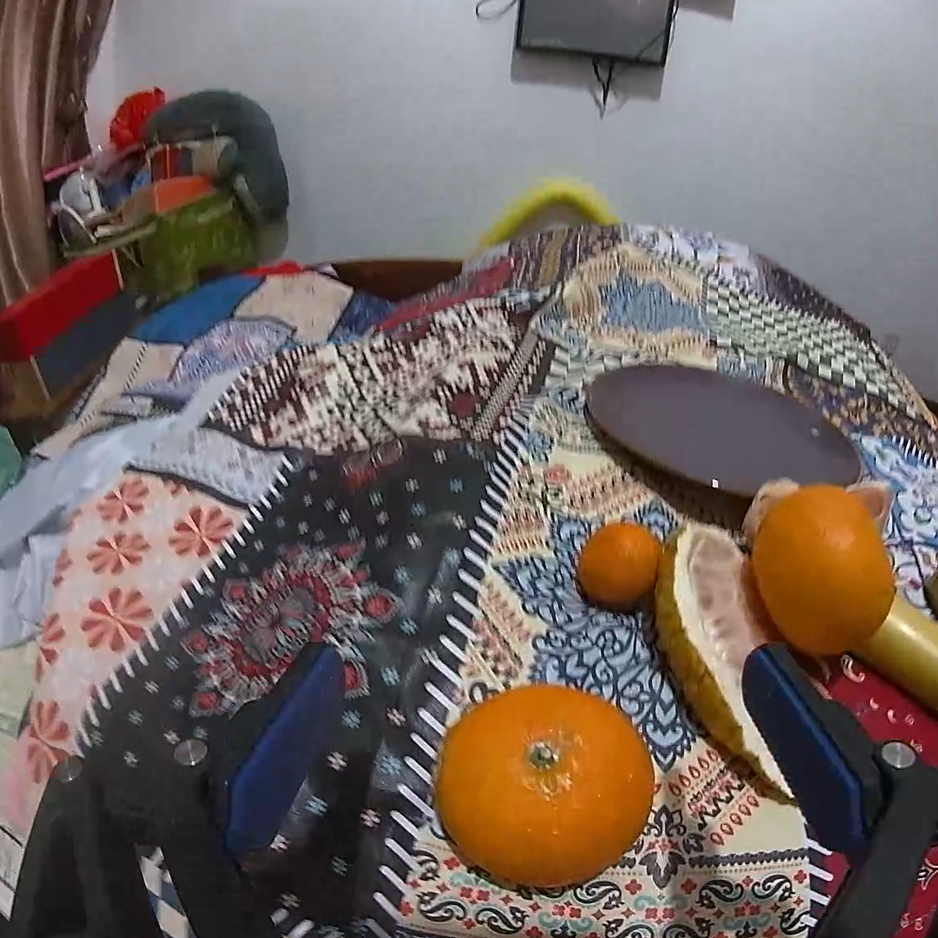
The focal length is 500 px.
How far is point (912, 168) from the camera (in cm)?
100.4
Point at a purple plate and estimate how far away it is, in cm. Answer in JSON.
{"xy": [731, 435], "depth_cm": 33.0}
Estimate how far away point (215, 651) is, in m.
0.181
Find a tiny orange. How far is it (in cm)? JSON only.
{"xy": [622, 557], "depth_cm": 20.3}
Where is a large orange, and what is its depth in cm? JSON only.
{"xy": [545, 774], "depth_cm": 11.5}
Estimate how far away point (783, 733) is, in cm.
8.8
